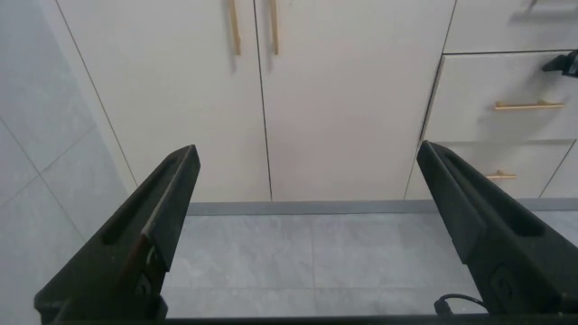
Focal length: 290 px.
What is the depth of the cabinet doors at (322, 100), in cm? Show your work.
Physical size ≈ 41.7 cm
Opposite edges: (264, 100), (427, 100)
Apparent size = 427 - 264 = 163 px
Depth = focal length * physical size / apparent size = 290 * 41.7 / 163 = 74.2 cm
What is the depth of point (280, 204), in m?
1.028
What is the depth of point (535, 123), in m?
0.798
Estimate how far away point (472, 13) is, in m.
0.625
